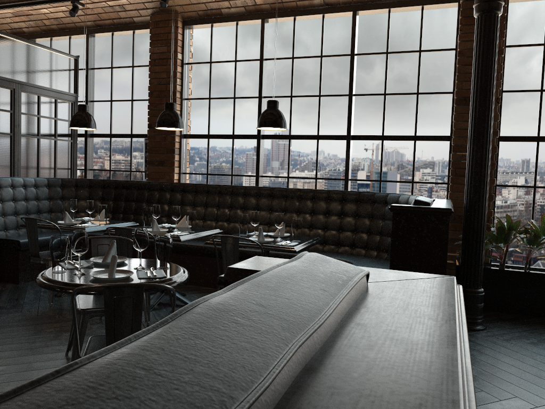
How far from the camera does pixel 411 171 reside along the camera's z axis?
5797 mm

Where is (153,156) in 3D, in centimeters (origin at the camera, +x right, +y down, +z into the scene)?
(-173, -70, 685)

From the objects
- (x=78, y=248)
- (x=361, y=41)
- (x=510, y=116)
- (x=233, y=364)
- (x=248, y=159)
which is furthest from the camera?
(x=248, y=159)

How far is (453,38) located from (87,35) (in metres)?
5.35

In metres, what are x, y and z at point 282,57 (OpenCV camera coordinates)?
(0.14, -1.96, 6.30)

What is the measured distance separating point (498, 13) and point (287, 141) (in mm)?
2919

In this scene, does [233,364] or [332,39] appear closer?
[233,364]

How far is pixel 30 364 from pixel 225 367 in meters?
3.40

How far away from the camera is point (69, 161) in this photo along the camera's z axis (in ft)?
24.0

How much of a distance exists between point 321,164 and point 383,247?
1573 mm

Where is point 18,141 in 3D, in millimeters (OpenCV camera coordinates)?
(-3440, -846, 6389)

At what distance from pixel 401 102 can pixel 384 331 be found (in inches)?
219

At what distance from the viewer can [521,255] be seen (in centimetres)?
541

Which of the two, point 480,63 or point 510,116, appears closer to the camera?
point 480,63

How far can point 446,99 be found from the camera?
18.4ft

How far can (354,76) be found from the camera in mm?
5980

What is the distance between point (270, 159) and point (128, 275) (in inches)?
157

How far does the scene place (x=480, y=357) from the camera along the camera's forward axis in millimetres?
3682

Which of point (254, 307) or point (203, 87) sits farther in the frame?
point (203, 87)

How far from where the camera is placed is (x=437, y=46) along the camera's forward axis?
5.63 metres

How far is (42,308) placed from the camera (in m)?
4.51

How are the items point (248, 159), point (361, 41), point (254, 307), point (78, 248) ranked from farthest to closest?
point (248, 159), point (361, 41), point (78, 248), point (254, 307)

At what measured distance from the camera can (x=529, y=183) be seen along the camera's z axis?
17.5 ft
